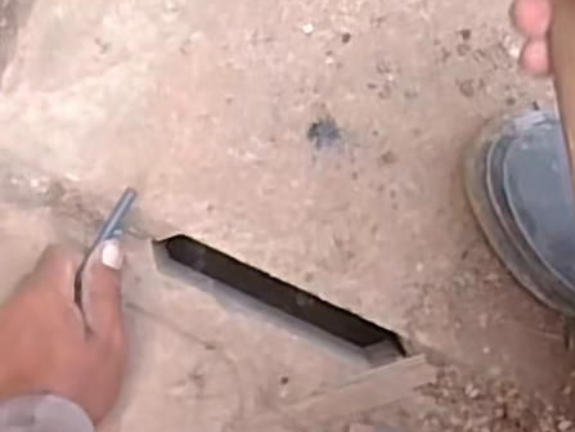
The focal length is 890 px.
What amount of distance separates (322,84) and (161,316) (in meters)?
0.20

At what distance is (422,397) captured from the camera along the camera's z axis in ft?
2.08

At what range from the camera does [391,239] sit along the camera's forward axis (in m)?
0.62

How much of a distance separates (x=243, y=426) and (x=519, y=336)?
0.20m

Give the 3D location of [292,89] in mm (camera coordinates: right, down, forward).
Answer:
(3, -88, 615)

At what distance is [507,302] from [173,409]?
0.25 metres

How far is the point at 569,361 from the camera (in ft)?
2.07

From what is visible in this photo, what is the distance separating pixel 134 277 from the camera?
625 mm

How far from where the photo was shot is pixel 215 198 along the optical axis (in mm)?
621

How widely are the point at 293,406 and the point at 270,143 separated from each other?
187mm

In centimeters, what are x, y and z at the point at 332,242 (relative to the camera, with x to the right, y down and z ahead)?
(3.1, 1.8, 62.6)

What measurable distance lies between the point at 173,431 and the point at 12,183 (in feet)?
0.70

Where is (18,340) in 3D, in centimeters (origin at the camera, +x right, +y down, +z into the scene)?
(-16.6, 7.6, 53.9)

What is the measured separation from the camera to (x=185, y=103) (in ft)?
2.02

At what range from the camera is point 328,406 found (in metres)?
0.64

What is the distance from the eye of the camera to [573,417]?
63.2 centimetres

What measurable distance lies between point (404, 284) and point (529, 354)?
0.322 ft

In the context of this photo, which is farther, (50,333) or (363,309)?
(363,309)

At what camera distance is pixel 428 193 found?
24.52 inches
